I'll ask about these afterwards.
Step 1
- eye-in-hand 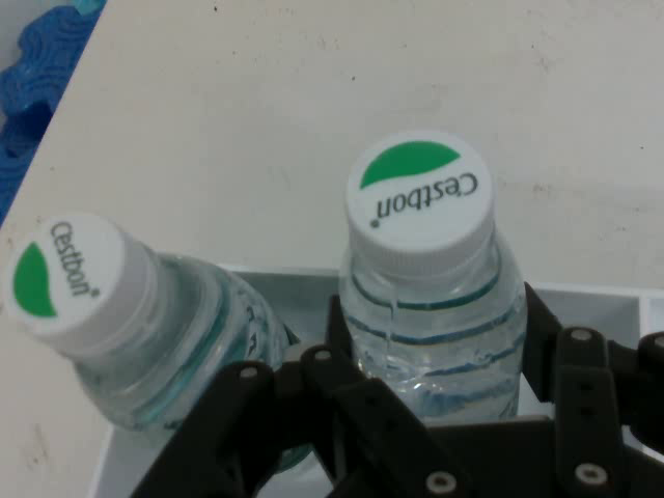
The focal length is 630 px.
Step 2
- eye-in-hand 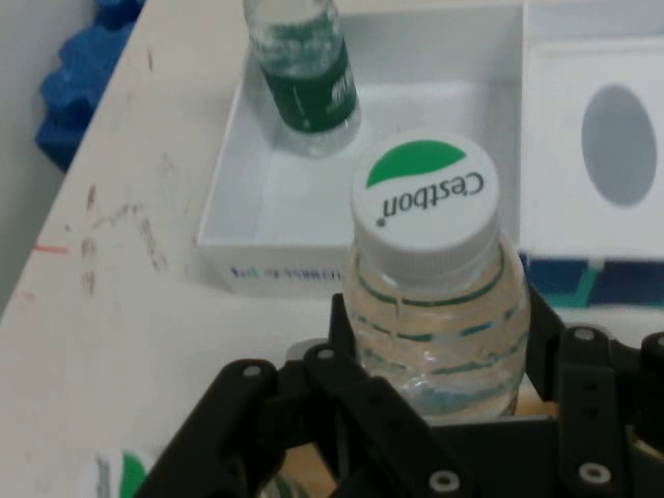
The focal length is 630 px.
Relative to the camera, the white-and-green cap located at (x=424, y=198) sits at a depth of 5.5 inches.
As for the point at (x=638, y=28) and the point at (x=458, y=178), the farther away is the point at (x=638, y=28).
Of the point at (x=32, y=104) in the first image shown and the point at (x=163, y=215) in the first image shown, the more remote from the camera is the point at (x=32, y=104) in the first image shown.
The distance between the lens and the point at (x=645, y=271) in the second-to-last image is 12.3 inches.
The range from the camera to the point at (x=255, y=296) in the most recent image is 18.0 inches.
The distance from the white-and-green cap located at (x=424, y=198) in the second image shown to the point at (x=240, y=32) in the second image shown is 20.1 inches.
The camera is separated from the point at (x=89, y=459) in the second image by 16.7 inches.
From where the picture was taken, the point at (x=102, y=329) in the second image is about 18.5 inches away.
